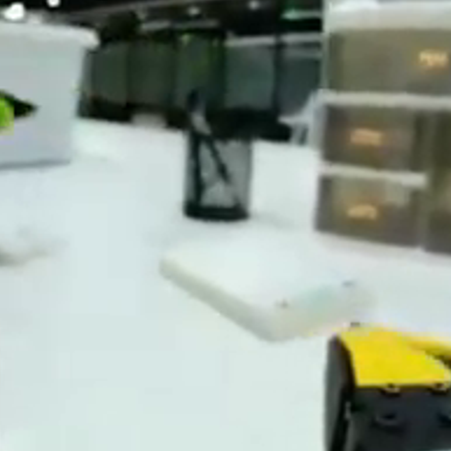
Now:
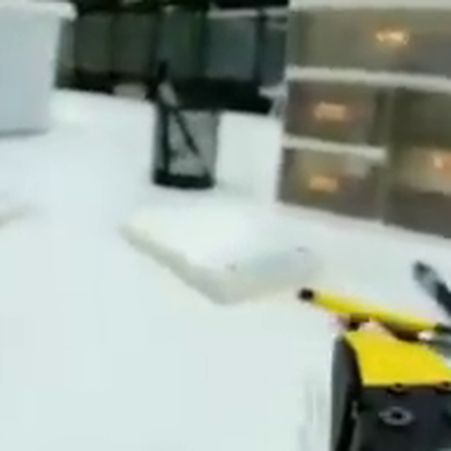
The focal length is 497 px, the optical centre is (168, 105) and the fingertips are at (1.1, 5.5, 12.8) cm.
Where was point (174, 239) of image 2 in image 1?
[211, 273]
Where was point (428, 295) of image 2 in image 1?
out of view
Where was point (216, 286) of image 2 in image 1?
[262, 323]
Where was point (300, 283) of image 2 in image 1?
[350, 318]
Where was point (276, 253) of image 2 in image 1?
[324, 287]
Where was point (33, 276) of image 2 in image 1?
[66, 317]
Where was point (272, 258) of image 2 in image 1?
[321, 292]
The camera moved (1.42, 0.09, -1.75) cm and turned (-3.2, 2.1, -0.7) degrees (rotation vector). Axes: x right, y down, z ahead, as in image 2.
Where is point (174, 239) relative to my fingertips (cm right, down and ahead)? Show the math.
Same point in image 1: (211, 273)
Lens distortion: too large to triangulate
Depth ≈ 35.3 cm
Right of the camera ≈ 0.4 cm
Down from the camera ≈ 9.8 cm
From the fingertips = (right, down, depth) - fingertips = (0.4, 9.8, 35.3) - (1.1, 5.5, 12.8) = (-0.7, 4.3, 22.5) cm
If I closed now, would that point be between the fingertips? no
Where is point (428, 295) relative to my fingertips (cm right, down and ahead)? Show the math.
Same point in image 1: out of view, so can't triangulate
Depth ≈ 28.3 cm
Right of the camera ≈ 17.5 cm
Down from the camera ≈ 12.8 cm
From the fingertips = (right, down, depth) - fingertips = (17.5, 12.8, 28.3) - (1.1, 5.5, 12.8) = (16.4, 7.3, 15.5) cm
If I closed now, would that point be between the fingertips? no
